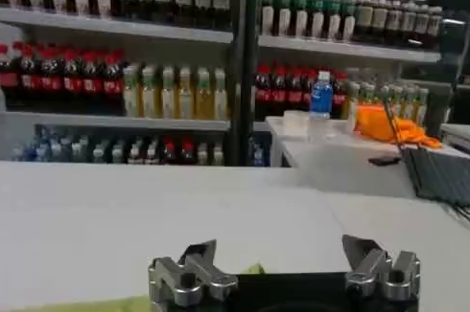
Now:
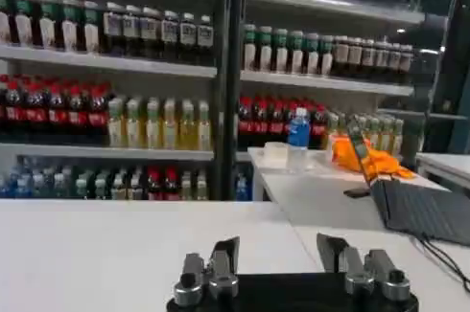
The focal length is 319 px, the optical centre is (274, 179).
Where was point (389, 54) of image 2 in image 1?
[416, 16]
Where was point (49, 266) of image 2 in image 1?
[69, 226]
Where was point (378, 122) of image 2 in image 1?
[401, 91]
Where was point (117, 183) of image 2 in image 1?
[133, 153]
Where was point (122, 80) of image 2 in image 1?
[136, 47]
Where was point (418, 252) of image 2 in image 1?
[453, 219]
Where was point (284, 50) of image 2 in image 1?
[304, 13]
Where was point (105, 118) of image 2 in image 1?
[120, 86]
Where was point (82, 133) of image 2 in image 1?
[97, 102]
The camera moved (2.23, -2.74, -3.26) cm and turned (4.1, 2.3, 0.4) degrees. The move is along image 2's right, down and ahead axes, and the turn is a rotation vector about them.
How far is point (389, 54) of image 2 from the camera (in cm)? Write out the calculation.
Match in image 1: (416, 16)
Lens distortion: small
Corrected for the turn = (416, 16) rotated by (-4.1, -2.3, -0.4) degrees = (396, 45)
Shift in y = 45 - 54 = -9 px, too small to triangulate
Depth ≈ 154.3 cm
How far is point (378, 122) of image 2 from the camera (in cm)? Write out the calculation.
Match in image 1: (401, 91)
Lens distortion: small
Corrected for the turn = (401, 91) rotated by (-4.1, -2.3, -0.4) degrees = (384, 115)
Shift in y = 115 - 122 = -7 px, too small to triangulate
Depth ≈ 160.8 cm
